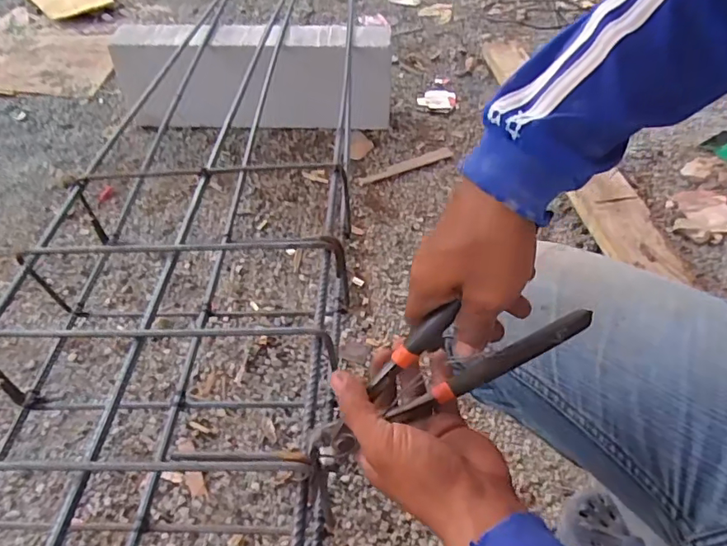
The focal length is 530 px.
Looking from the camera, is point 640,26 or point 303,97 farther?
point 303,97

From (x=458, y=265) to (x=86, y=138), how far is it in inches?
45.83

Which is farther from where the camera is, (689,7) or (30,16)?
(30,16)

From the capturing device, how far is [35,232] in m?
0.977

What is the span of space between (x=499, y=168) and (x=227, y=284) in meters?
0.684

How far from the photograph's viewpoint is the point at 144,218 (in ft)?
3.305

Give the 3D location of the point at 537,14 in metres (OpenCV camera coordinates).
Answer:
(0.556, -0.824, 1.682)

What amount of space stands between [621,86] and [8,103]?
1.412 metres

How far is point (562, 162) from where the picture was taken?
27.9cm

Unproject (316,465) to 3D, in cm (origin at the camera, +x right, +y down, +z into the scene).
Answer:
(-3.4, 14.0, 38.3)

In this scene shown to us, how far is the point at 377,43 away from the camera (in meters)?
1.090

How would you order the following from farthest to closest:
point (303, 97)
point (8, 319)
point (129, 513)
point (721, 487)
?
point (303, 97) → point (8, 319) → point (129, 513) → point (721, 487)

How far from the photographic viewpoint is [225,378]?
0.768 metres

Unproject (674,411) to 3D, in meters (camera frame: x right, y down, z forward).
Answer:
(0.229, 0.102, 0.389)

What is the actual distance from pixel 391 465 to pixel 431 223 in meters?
0.738

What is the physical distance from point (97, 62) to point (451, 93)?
92.6 cm

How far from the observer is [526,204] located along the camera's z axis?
0.281 meters

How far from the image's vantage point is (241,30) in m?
1.108

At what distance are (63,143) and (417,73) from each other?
88.7cm

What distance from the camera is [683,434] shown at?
1.258ft

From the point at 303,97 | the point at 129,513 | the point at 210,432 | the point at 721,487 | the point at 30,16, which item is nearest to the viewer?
the point at 721,487

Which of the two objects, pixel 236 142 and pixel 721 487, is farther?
pixel 236 142

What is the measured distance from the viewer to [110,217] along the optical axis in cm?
100.8
